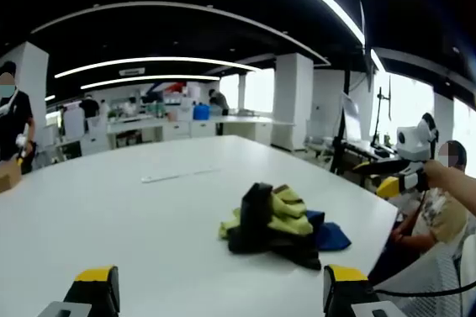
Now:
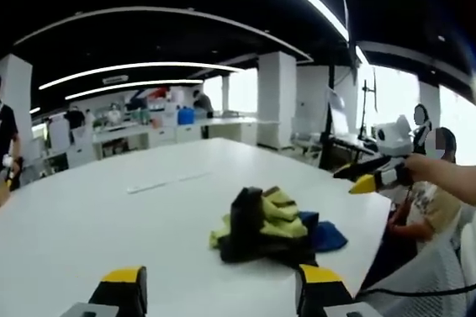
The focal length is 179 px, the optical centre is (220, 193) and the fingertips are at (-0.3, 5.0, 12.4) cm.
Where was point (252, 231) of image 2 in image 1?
[260, 225]
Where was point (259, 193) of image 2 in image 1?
[270, 189]
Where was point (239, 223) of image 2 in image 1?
[248, 216]
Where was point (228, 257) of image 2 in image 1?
[235, 248]
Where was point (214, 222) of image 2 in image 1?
[225, 214]
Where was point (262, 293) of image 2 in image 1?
[268, 285]
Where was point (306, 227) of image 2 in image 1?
[312, 225]
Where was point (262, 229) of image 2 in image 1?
[270, 223]
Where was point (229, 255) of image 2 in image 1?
[236, 246]
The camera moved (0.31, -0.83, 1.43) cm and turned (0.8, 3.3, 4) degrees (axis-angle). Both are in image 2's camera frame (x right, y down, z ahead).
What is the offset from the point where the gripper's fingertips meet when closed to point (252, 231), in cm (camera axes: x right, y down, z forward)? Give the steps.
In image 1: (260, 225)
Lens distortion: small
With the camera's turn undone = (260, 225) rotated by (-0.8, -3.3, -4) degrees = (252, 225)
Disparity in y = 225 - 231 = -6 px, too small to triangulate
Depth ≈ 28.6 cm
Right of the camera ≈ 5.3 cm
Down from the camera ≈ 6.3 cm
From the fingertips = (right, down, depth) - fingertips = (5.3, 6.3, 28.6) - (-0.3, 5.0, 12.4) = (5.6, 1.3, 16.2) cm
Is that point where the fingertips would close? no
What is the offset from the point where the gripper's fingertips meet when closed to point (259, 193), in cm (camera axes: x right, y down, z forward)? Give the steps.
In image 1: (270, 189)
Lens distortion: small
With the camera's turn undone = (270, 189) rotated by (-0.8, -3.3, -4) degrees = (259, 188)
Disparity in y = 188 - 193 = -5 px, too small to triangulate
Depth ≈ 29.1 cm
Right of the camera ≈ 6.6 cm
Down from the camera ≈ 0.0 cm
From the fingertips = (right, down, depth) - fingertips = (6.6, 0.0, 29.1) - (-0.3, 5.0, 12.4) = (6.9, -5.0, 16.7) cm
Is that point where the fingertips would close? no
